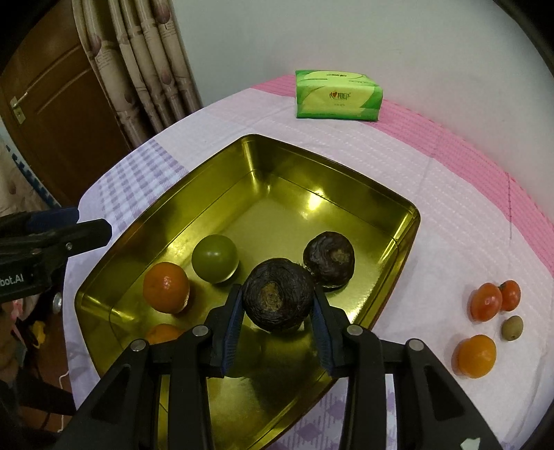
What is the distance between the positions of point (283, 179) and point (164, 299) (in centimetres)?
15.9

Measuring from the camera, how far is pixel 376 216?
164mm

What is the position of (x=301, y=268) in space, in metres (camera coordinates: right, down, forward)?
(0.014, 0.018, 0.113)

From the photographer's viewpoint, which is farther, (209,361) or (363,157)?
(363,157)

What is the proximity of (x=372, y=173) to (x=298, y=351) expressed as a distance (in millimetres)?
195

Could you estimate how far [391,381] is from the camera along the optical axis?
107 mm

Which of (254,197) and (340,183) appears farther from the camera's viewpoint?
(254,197)

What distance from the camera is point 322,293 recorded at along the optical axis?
107mm

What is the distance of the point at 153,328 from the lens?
0.12m

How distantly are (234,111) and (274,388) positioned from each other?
1.315 ft

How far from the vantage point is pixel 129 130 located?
748 millimetres

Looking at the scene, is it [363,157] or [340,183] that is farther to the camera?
[363,157]

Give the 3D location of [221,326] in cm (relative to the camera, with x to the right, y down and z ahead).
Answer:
(-2.2, 3.8, 8.1)

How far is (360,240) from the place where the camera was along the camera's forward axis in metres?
0.17

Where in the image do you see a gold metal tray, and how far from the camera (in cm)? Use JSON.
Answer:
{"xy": [350, 172], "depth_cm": 15.3}

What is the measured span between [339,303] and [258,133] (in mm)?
248

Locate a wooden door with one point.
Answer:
(52,103)

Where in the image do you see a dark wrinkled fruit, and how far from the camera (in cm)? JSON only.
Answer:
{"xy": [329, 260], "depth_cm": 13.9}

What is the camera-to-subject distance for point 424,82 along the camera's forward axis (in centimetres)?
24.2

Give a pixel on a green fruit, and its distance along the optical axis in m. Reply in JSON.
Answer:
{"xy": [215, 258], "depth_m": 0.144}

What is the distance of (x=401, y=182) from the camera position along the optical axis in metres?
0.20

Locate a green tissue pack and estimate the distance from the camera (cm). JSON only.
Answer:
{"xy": [338, 95], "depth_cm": 25.2}
